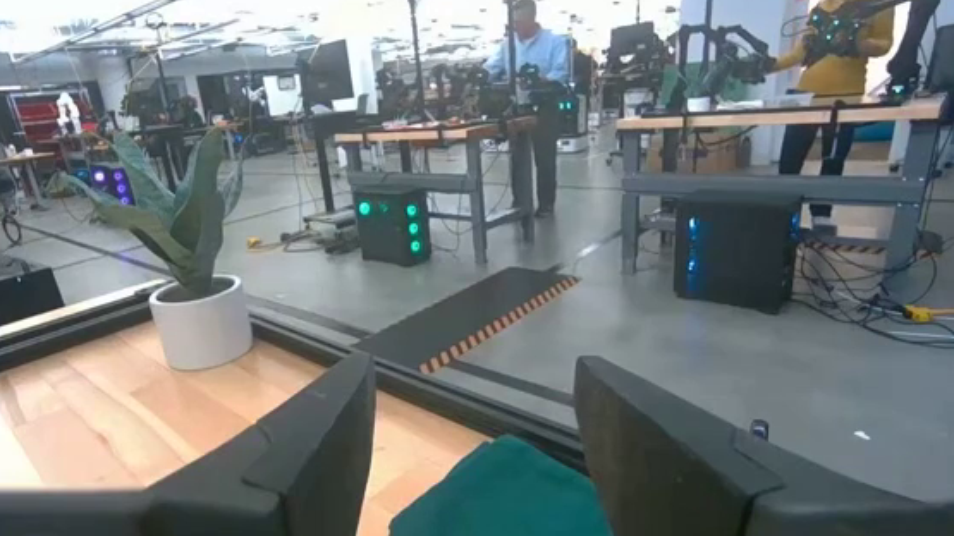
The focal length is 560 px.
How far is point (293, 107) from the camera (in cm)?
498.5
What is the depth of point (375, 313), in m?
3.111
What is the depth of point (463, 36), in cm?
447.1
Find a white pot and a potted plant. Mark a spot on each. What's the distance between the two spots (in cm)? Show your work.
White pot: at (205, 328), depth ≈ 57.3 cm
Potted plant: at (174, 219), depth ≈ 53.2 cm
Gap in the image plane ≈ 10.8 cm
Depth gap = 57.3 - 53.2 = 4.1 cm
Distance = √(gap in the image plane² + depth gap²) = √(10.8² + 4.1²) = 11.6 cm
